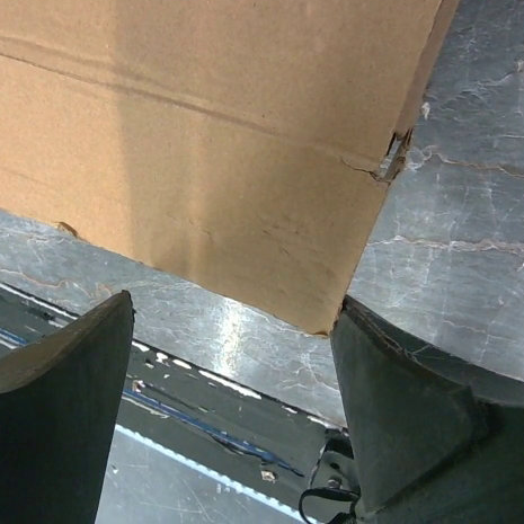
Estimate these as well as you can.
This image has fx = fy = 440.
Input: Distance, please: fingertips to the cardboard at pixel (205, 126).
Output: The fingertips are 60 mm from the cardboard at pixel (205, 126).
